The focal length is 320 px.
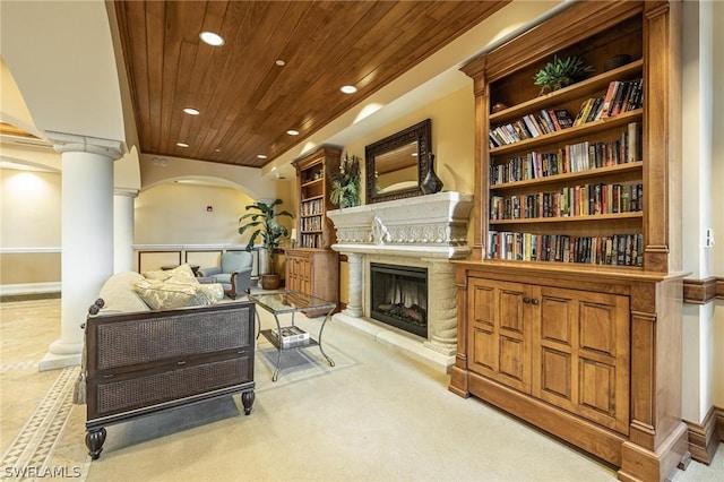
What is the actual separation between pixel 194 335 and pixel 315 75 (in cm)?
264

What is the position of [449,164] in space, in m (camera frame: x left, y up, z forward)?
(-0.88, 0.77, 3.25)

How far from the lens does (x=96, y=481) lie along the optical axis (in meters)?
1.61

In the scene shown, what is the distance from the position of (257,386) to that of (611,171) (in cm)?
297

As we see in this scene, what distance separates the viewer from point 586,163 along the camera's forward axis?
210 centimetres

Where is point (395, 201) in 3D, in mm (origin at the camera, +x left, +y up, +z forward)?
(-361, 423, 3502)

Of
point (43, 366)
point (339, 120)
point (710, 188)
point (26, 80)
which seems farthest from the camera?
point (339, 120)

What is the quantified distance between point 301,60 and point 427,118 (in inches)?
54.7

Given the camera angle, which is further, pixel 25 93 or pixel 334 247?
pixel 334 247

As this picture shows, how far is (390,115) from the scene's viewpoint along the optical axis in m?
3.75

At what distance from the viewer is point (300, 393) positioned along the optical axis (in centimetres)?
255

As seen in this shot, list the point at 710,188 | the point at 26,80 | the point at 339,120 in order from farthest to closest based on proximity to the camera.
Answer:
1. the point at 339,120
2. the point at 26,80
3. the point at 710,188

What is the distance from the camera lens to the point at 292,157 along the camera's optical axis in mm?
5762

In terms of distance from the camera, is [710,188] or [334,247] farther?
[334,247]

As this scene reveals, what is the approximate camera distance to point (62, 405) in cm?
236

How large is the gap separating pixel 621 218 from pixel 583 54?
3.83 ft

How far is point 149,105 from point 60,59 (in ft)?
7.25

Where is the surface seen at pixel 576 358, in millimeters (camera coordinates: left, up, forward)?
(-1234, -674, 1862)

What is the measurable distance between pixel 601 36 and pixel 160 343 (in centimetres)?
345

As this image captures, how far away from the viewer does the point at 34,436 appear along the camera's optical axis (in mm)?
1982

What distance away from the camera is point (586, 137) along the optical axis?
2.20m

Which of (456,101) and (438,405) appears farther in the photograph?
(456,101)

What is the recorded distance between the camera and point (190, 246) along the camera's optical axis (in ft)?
27.3
